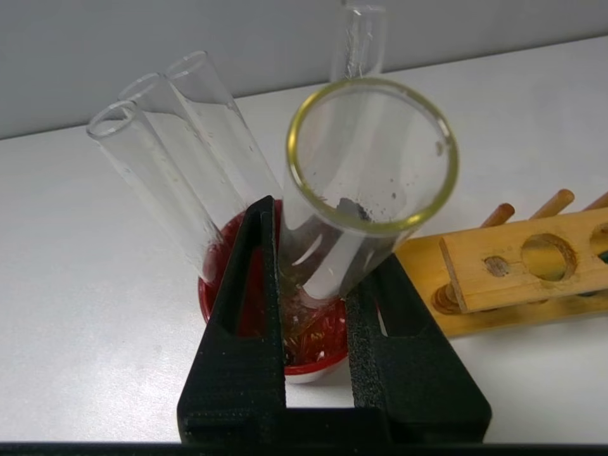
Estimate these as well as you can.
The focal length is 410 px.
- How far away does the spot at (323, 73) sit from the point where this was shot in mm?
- 342 millimeters
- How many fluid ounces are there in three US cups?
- Three US cups hold 24 US fluid ounces.
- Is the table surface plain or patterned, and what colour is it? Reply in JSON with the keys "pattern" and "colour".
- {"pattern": "plain", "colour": "white"}
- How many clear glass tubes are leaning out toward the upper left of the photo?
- Three clear glass tubes lean toward the upper left.
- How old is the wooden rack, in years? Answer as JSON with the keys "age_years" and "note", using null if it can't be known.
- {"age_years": null, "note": "The photo can't show how old the rack is."}
